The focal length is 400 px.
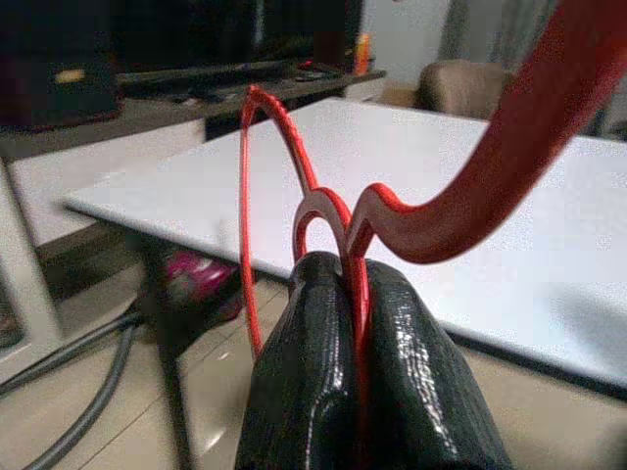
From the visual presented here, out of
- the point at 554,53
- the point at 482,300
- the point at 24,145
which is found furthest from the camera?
the point at 24,145

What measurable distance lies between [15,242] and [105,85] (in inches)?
16.36

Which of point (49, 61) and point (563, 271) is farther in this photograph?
point (49, 61)

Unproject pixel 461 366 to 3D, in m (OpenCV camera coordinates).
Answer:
(0.023, 0.021, 0.062)

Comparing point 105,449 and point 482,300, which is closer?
point 482,300

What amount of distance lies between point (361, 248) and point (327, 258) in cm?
1.1

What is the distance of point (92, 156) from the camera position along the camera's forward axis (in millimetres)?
951

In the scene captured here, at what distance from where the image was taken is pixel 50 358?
0.97m

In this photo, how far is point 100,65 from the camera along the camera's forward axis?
926 mm

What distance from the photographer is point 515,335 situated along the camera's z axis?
258mm

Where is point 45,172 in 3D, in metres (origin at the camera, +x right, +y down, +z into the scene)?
(-0.615, -0.140, 0.878)

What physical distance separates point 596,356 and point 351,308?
0.25m

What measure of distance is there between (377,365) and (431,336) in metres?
0.01

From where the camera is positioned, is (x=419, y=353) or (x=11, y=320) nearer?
(x=419, y=353)

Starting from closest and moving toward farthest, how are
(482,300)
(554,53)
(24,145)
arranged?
1. (554,53)
2. (482,300)
3. (24,145)

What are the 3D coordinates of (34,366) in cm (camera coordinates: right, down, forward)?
(-69.1, 32.0, 95.0)

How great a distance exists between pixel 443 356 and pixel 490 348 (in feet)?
0.72

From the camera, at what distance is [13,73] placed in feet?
2.64

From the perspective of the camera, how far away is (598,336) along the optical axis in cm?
26.4

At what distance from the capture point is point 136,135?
102.7 cm

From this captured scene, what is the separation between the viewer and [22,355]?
0.92 m

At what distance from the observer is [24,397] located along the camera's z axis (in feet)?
3.02
